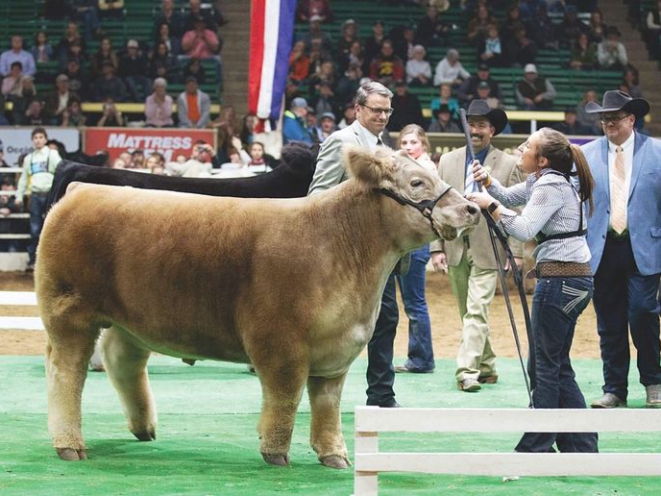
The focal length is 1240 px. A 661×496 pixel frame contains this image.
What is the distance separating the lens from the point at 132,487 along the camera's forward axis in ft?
20.8

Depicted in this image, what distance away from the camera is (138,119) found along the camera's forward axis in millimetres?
24138

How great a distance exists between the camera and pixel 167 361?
464 inches

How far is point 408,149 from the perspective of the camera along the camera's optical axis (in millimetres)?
10222

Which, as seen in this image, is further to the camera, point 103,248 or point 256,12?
point 256,12

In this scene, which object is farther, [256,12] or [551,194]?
[256,12]

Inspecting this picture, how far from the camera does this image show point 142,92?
2448 cm

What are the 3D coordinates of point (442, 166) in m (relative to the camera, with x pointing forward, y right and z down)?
(10.61, 0.96, -0.70)

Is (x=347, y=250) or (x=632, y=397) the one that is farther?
(x=632, y=397)

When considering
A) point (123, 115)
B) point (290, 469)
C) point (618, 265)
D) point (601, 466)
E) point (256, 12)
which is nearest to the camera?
point (601, 466)

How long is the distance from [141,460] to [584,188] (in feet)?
9.87

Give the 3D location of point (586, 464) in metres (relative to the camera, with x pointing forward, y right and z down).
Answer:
(5.83, 1.21, 1.02)

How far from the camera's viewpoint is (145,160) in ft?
62.6

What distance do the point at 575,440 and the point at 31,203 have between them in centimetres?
1360

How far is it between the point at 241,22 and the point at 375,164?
2225cm

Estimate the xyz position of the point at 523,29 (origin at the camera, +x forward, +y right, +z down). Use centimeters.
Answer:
(2657, 414, -470)

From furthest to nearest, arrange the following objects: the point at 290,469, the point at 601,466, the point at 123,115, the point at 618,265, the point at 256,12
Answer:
the point at 123,115 → the point at 256,12 → the point at 618,265 → the point at 290,469 → the point at 601,466

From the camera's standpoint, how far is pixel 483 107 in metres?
9.99

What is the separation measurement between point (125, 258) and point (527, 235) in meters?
2.30

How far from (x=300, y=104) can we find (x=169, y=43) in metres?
5.97

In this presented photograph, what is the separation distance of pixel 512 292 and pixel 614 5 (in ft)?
44.9

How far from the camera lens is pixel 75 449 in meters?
7.11

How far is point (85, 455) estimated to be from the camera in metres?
7.16
